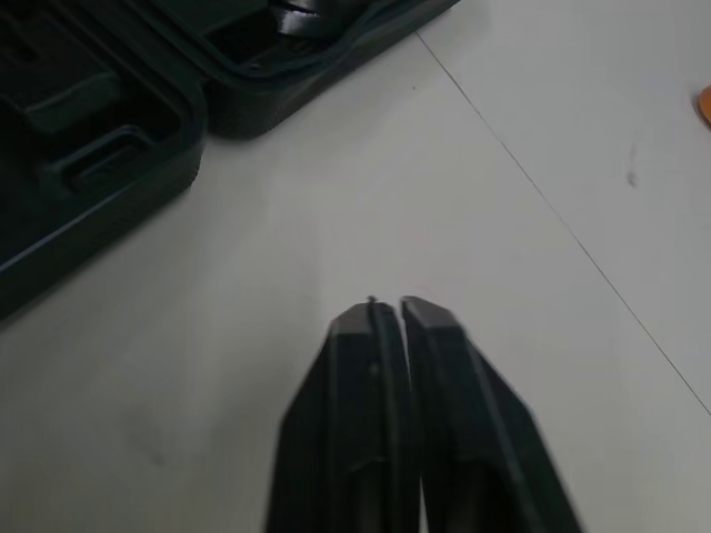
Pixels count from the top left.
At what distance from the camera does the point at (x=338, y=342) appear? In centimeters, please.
Somewhere near 7.4 centimeters.
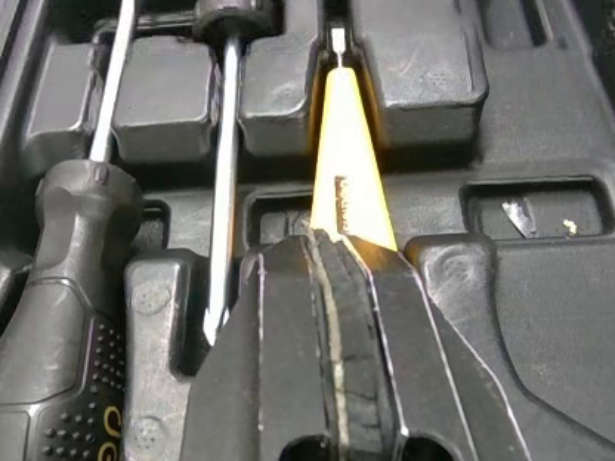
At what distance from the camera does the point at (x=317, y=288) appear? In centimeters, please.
Somewhere near 7.3 centimeters.
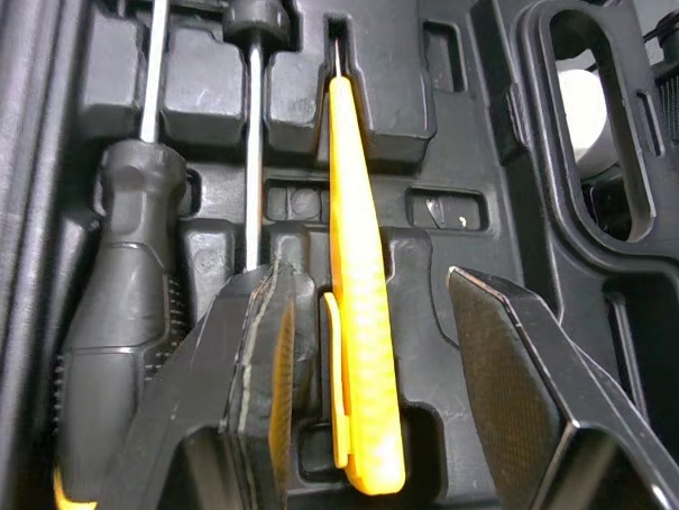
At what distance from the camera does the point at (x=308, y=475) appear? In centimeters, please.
Somewhere near 11.3 centimeters.
